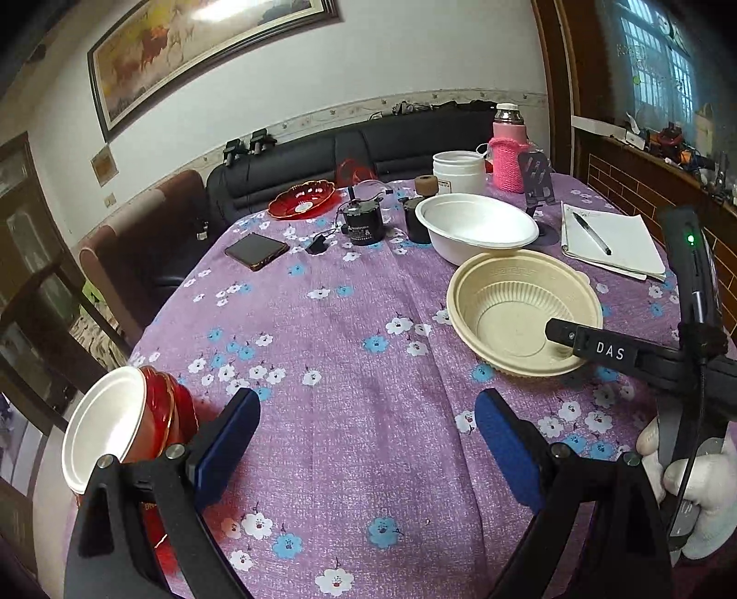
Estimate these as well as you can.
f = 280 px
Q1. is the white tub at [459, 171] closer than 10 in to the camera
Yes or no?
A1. No.

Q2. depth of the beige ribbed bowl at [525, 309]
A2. 10.3 in.

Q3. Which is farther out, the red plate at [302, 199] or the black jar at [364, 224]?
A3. The red plate.

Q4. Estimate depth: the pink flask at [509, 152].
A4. 16.8 in.

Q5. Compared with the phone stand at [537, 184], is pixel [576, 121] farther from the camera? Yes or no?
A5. Yes.

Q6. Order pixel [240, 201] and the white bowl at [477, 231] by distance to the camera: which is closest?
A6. The white bowl at [477, 231].

